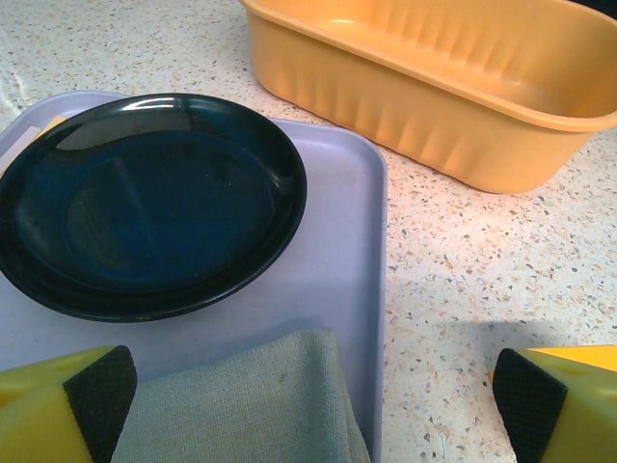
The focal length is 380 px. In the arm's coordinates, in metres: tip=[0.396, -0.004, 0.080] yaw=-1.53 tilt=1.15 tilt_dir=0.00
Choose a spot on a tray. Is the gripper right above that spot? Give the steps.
Tray: pixel (324, 282)
Going straight down, the gripper lands at: (301, 410)
Error right in the image ≈ 0.011 m
Error up in the image ≈ 0.064 m
Image right, in the arm's axes = (cos(yaw), sin(yaw)) = (cos(-1.53), sin(-1.53)) = (0.041, -0.999)
Image up, in the arm's axes = (-sin(yaw), cos(yaw)) = (0.999, 0.041)
Move = error right * image right + error up * image up = 0.011 * (0.041, -0.999) + 0.064 * (0.999, 0.041) = (0.064, -0.008) m
Goal = tip + move = (0.396, -0.004) + (0.064, -0.008) = (0.460, -0.012) m
Distance to move = sqrt(0.064^2 + (-0.008)^2) = 0.064 m
Lined up (within 0.02 m)? 0.064 >= 0.02, so no
